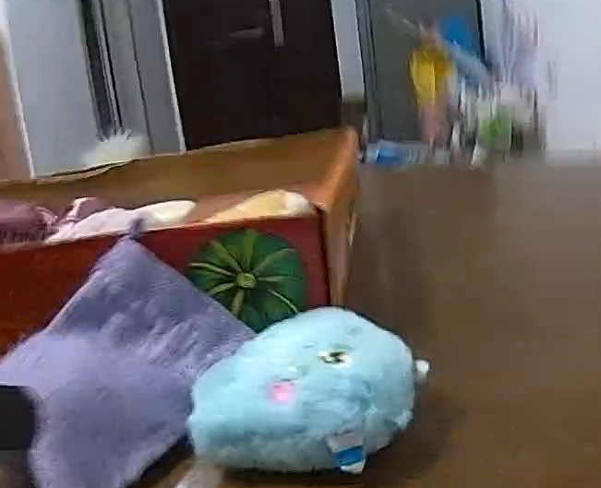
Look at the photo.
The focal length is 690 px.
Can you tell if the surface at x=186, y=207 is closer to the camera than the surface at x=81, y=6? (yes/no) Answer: yes
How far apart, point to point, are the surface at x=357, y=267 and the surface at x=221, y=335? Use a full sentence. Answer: Going straight from the surface at x=357, y=267 to the surface at x=221, y=335 covers 14.6 centimeters.
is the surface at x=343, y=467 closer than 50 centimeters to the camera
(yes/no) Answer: yes
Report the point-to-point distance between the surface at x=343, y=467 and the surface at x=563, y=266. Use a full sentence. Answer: The surface at x=343, y=467 and the surface at x=563, y=266 sit about 23.3 centimeters from each other.
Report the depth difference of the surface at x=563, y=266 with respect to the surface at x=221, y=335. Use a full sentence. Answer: With the surface at x=221, y=335 set to zero depth, the surface at x=563, y=266 sits at 9.3 centimeters.
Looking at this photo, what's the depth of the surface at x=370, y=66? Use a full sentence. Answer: The surface at x=370, y=66 lies at roughly 300.6 centimeters from the camera.
